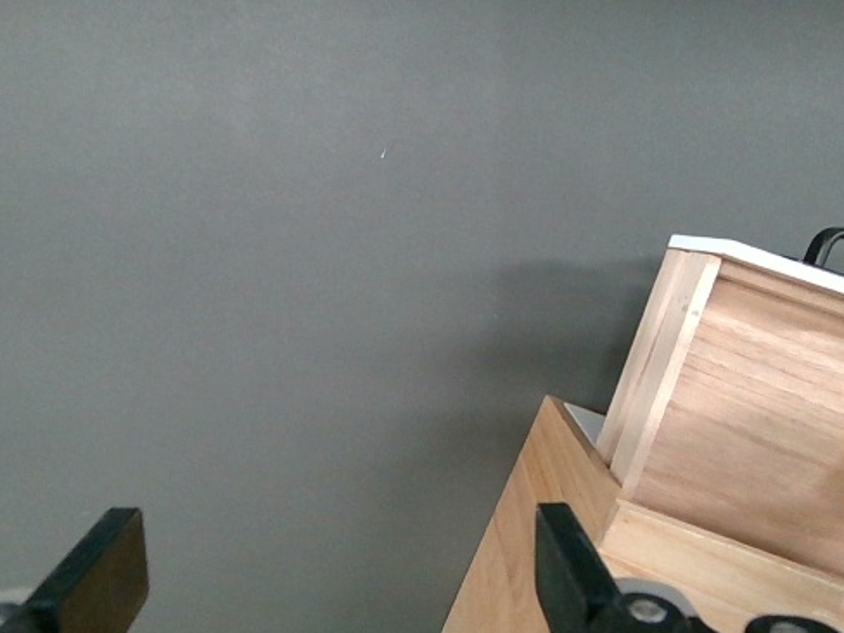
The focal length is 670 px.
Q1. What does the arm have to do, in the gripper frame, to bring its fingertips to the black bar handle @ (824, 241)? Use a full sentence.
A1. Measured from the fingertips in the gripper frame, the black bar handle @ (824, 241) lies 28.7 cm to the right, 7.4 cm up and 26.3 cm forward.

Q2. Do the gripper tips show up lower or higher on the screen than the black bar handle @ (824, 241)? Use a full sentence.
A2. The gripper tips are lower in the image.

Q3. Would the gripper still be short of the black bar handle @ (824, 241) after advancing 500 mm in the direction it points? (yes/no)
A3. No

